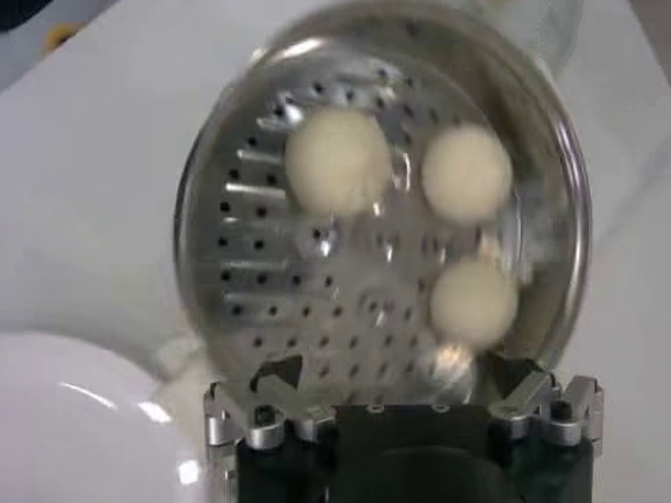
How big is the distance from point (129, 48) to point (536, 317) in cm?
42.3

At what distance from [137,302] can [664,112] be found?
0.789 meters

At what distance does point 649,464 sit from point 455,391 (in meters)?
0.226

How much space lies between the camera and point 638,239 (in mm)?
593

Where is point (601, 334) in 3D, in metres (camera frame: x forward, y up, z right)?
(0.533, -0.104, 0.335)

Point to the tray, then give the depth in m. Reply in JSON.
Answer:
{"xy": [347, 301], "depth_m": 0.344}

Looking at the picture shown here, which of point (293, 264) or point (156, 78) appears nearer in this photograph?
point (293, 264)

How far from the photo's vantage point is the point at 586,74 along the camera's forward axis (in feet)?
1.998

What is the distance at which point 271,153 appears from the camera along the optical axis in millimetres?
319

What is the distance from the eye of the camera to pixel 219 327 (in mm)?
314

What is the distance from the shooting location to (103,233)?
420 mm

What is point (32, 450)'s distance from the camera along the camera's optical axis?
40.5 cm

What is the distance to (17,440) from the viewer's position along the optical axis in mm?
401

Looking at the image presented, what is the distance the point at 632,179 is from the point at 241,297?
62.9cm

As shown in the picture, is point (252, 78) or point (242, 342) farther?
point (242, 342)

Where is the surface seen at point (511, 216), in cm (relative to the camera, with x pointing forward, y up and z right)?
(38.4, 3.1, 15.5)

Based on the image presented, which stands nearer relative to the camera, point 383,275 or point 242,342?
point 242,342

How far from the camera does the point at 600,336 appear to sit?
533 mm
